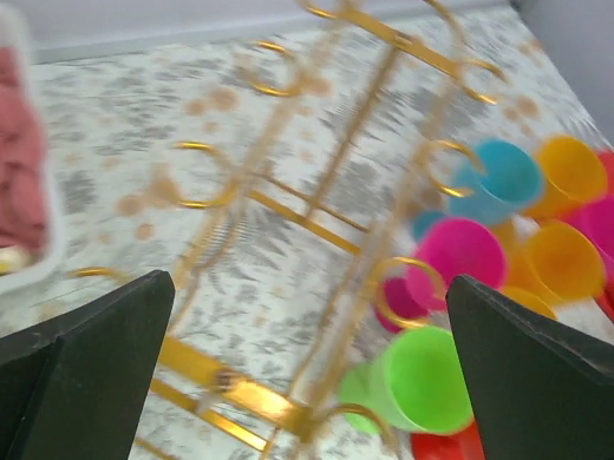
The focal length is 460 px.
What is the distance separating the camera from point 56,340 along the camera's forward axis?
89 mm

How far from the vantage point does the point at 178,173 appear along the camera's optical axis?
59.1cm

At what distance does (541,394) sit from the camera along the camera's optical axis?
0.293ft

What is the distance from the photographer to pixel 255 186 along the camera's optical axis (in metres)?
0.605

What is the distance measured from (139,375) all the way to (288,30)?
2.346 ft

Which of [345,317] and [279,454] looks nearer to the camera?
[279,454]

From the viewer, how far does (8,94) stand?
0.473 meters

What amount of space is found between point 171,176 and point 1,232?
0.209 meters

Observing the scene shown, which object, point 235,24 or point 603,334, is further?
point 235,24

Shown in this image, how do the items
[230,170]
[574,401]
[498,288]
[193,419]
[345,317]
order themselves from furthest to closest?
1. [230,170]
2. [345,317]
3. [193,419]
4. [498,288]
5. [574,401]

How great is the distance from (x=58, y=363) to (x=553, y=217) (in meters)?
0.556

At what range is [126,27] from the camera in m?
0.657

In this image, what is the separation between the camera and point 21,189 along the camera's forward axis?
429 millimetres

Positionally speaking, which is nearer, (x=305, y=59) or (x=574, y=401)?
(x=574, y=401)

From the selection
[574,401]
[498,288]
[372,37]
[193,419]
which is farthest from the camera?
[372,37]

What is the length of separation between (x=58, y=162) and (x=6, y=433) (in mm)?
571

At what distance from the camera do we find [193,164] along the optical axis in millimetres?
602

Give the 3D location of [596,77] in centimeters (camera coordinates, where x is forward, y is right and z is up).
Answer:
(81.9, 53.2, 28.1)

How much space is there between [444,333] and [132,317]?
32.1 cm

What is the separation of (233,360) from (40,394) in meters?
0.442

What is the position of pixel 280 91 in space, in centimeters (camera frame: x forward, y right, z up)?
(67.4, -3.9, 20.4)

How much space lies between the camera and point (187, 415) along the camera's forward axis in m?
0.475

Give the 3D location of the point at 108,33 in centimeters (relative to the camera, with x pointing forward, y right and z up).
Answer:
(65.2, -28.4, 28.1)
